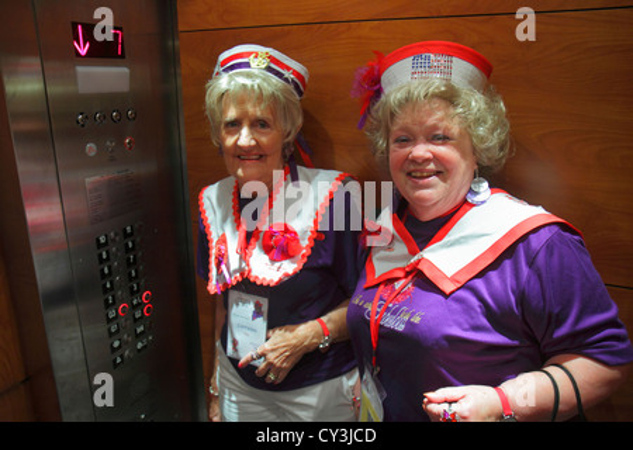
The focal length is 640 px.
Quick one: depth of the spot at pixel 175,99? A rough figure will do.
1.5 metres.
closest to cam between the spot at pixel 177,273 and the purple t-shirt at pixel 304,301?
The purple t-shirt at pixel 304,301.
camera to the photo id badge at pixel 246,324 distance pls
A rough figure will do.
1.3 metres.
Calculate the distance from the photo id badge at pixel 246,324 to the elevator button panel at pixel 124,293. A rough figure will do.
0.3 metres.
Could you figure out which of the elevator button panel at pixel 124,293 and the spot at pixel 536,44 is farther away?
The elevator button panel at pixel 124,293.
Between the purple t-shirt at pixel 304,301 and the spot at pixel 175,99, how far is it? A rough figure will do.
0.6 metres.
I'm wondering how far the spot at pixel 536,44 is from the spot at pixel 177,273. A rough figure will do.
1.0 metres.
